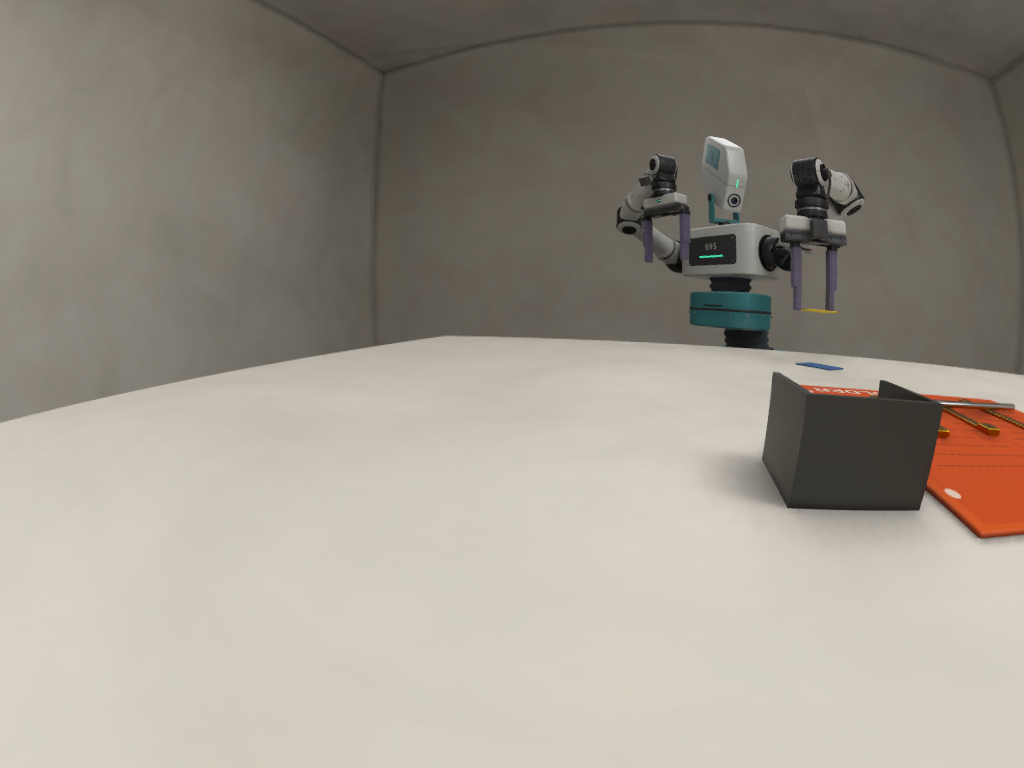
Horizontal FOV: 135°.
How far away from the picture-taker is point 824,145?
1.993m

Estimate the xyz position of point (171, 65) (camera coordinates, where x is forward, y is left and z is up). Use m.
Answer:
(1.331, 1.802, 1.686)

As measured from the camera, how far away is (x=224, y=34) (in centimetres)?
155.1

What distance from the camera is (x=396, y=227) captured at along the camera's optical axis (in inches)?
124.75

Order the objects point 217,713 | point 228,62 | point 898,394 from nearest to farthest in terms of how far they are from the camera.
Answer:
point 217,713 < point 898,394 < point 228,62

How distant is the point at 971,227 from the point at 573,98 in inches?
119.78

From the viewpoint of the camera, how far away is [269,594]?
0.115 m

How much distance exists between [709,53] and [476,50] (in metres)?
1.748

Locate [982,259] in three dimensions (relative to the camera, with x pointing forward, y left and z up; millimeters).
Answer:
(1635, -3293, 871)

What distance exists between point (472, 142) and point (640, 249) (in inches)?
57.48

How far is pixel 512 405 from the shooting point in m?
0.386

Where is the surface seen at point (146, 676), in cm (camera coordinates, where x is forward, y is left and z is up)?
(6.6, 9.7, -7.8)

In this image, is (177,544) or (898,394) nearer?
(177,544)

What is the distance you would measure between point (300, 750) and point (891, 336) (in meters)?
3.232

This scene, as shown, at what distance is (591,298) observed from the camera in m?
2.749

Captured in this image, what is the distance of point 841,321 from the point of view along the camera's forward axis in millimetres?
2178

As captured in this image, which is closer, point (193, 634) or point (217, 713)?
point (217, 713)

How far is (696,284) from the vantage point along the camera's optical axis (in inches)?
98.21

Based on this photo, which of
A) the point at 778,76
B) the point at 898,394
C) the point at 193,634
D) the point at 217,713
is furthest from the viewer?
the point at 778,76

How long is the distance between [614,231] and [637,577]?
276.6 cm

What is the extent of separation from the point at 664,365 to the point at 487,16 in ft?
9.960

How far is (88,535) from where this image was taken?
0.119 m
